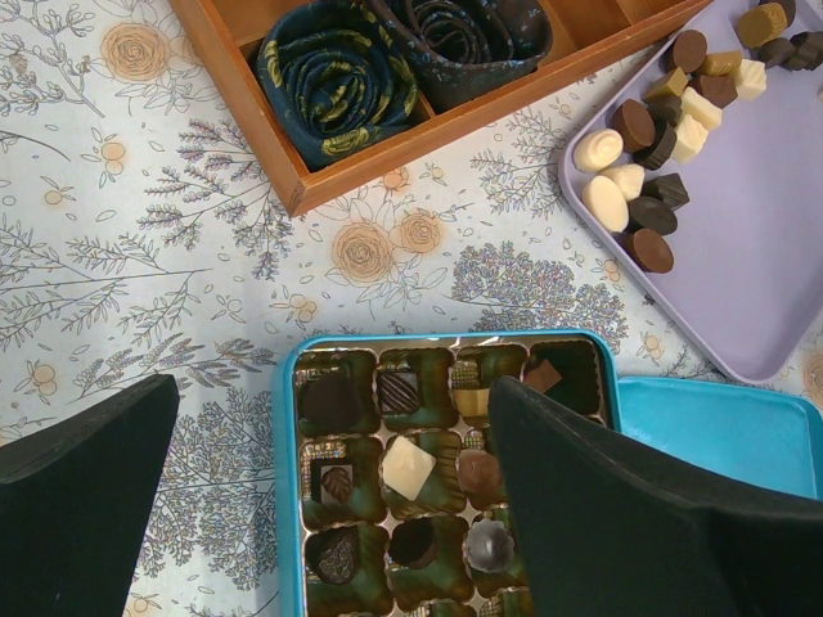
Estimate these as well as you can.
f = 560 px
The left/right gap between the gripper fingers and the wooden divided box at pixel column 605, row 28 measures 18.2 cm right.
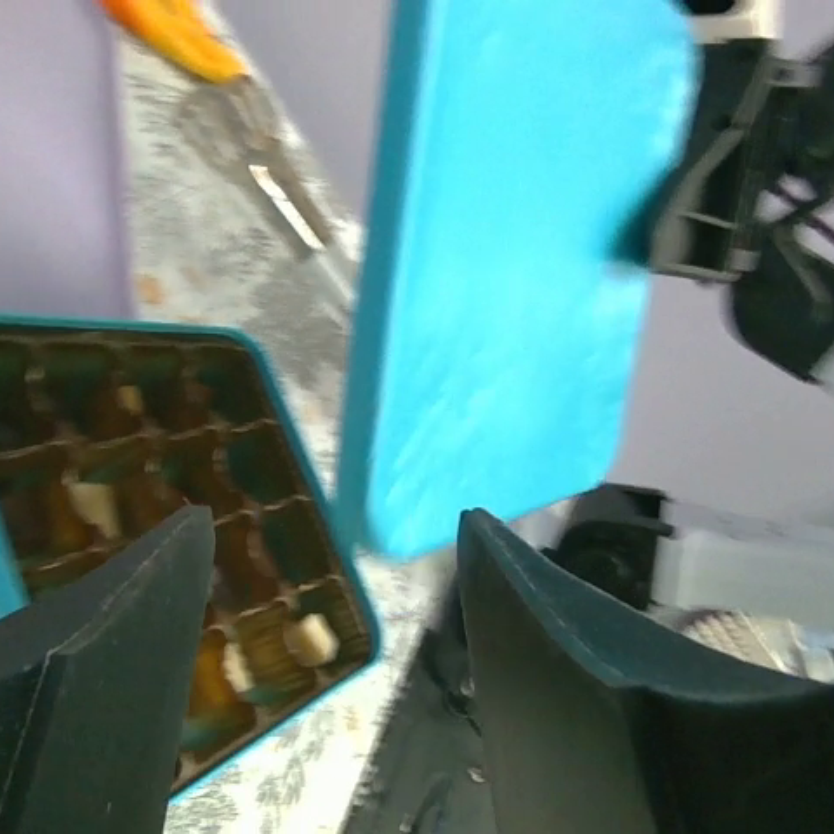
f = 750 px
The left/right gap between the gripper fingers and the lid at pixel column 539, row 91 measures 5.6 cm right.
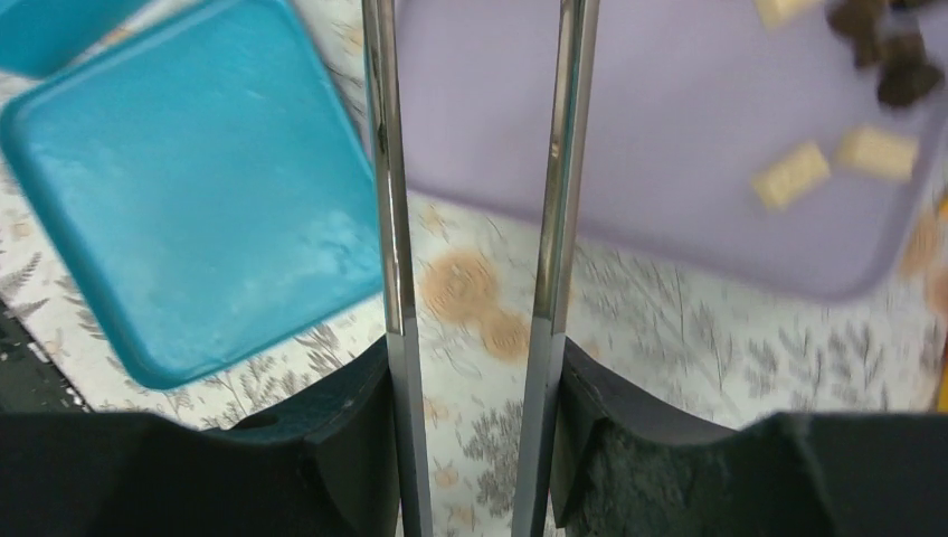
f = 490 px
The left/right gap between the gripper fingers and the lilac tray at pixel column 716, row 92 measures 13.3 cm right.
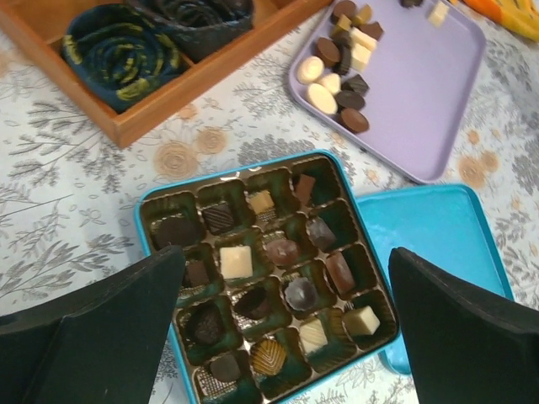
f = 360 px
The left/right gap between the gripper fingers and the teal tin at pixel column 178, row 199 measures 8.8 cm left.
